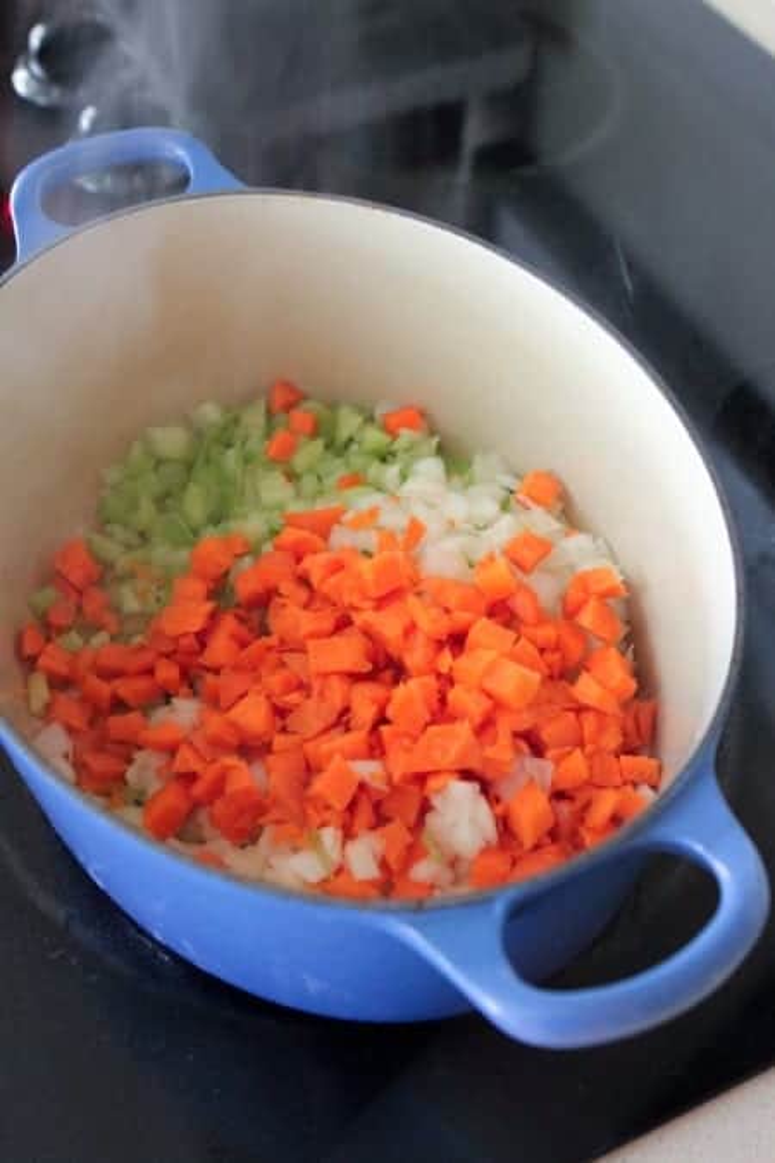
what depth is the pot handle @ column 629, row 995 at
~0.503 m
